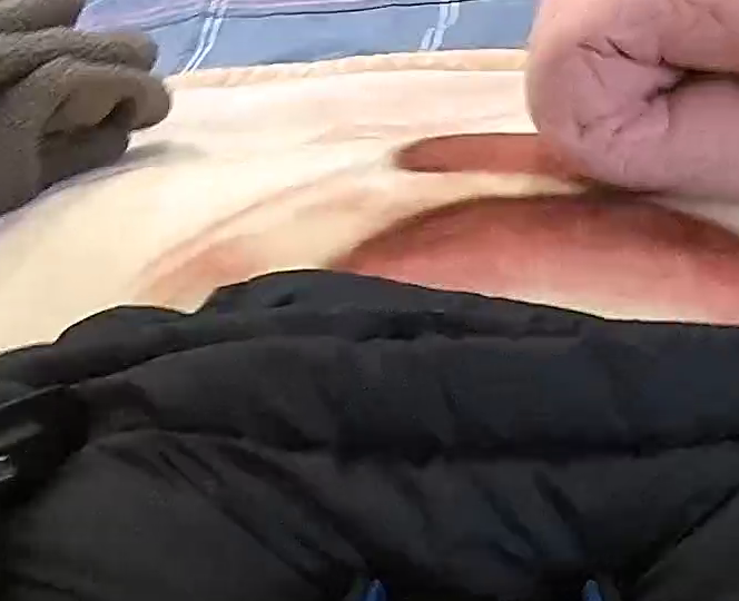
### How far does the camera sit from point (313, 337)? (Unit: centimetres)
13.0 cm

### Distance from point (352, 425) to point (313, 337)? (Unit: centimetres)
2.0 cm

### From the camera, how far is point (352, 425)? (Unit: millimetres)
119 mm

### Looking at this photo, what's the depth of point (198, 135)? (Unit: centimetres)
56.7 cm

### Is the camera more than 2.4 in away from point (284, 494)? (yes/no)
Yes

